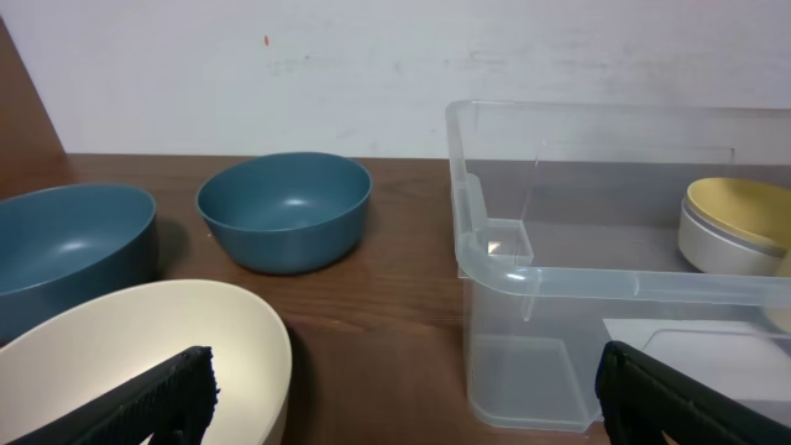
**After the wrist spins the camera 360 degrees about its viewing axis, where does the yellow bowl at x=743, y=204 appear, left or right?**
Right

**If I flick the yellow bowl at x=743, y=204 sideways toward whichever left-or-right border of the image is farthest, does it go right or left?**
Left

